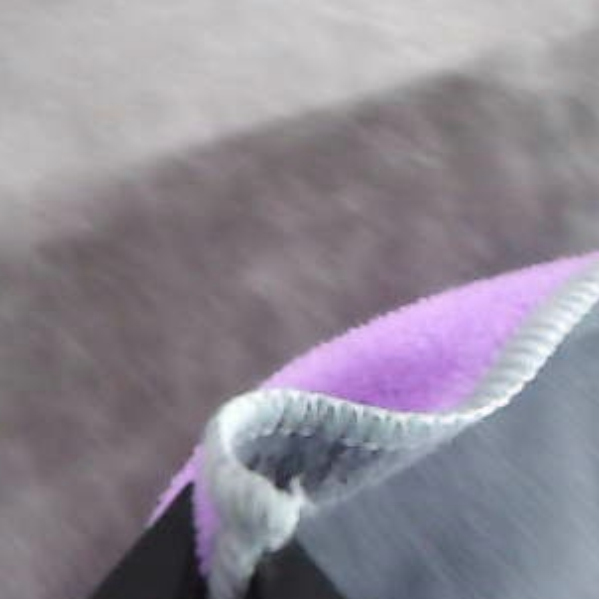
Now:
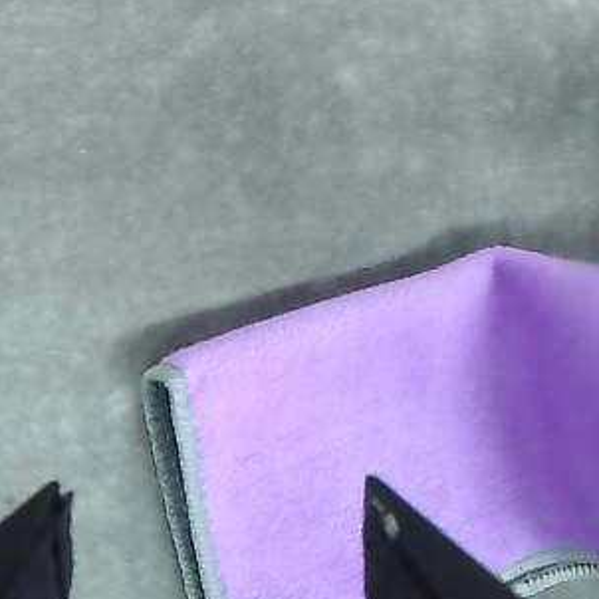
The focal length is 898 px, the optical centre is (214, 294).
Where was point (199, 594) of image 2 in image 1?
out of view
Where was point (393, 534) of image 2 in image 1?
on the gripper
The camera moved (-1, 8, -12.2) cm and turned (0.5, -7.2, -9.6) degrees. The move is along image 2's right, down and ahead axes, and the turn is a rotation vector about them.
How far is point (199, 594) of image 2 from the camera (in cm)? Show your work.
In image 1: out of view, so can't triangulate
Depth by eye ≈ 28.0 cm
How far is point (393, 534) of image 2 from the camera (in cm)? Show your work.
In image 1: it moves with the camera, so can't triangulate
Depth by eye ≈ 10.9 cm
